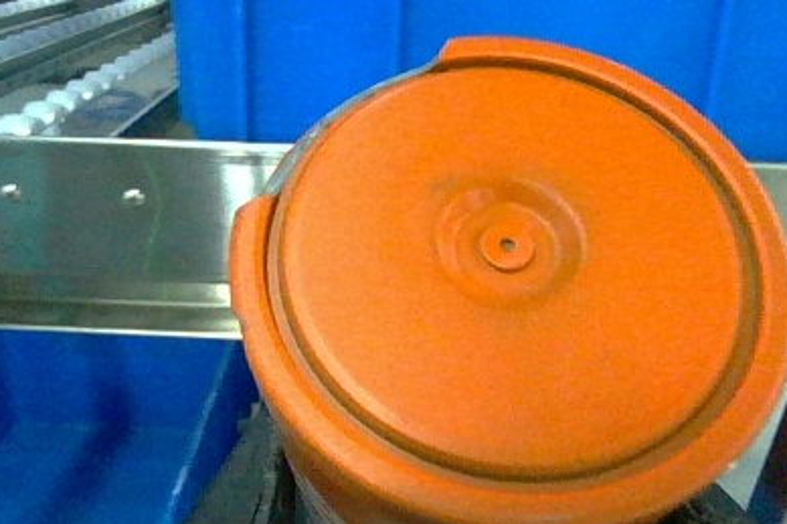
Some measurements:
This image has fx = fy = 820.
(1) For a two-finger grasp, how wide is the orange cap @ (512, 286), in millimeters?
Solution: My estimate is 43 mm.
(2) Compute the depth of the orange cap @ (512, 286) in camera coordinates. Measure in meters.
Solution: I'd say 0.063 m.
